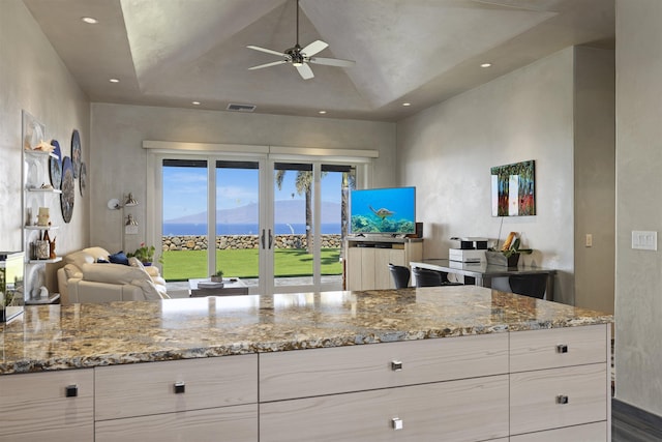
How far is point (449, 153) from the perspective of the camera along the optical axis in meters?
6.41

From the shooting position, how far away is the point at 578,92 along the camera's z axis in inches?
175

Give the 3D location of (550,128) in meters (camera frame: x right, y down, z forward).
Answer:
(2.05, -0.86, 4.70)

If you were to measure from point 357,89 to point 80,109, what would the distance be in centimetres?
347

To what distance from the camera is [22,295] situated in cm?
190

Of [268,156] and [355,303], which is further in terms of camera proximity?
[268,156]

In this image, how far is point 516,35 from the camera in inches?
166

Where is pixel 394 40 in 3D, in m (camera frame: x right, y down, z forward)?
(0.67, -1.91, 5.35)

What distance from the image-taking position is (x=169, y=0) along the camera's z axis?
414 cm

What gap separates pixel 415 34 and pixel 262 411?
4436mm

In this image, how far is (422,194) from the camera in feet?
23.3

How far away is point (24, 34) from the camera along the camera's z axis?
361 cm

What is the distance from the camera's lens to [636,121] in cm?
309

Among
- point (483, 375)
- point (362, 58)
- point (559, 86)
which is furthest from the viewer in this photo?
point (362, 58)

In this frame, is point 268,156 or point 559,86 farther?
point 268,156

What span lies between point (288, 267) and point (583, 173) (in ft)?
14.4

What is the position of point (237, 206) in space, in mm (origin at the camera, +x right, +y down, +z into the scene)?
(-1364, -211, 7348)

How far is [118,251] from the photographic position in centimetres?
667

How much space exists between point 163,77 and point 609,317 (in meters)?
5.51

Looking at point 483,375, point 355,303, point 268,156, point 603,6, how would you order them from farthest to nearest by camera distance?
point 268,156
point 603,6
point 355,303
point 483,375

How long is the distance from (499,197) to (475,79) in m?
1.31

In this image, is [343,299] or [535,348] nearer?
[535,348]

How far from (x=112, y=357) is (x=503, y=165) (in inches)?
189
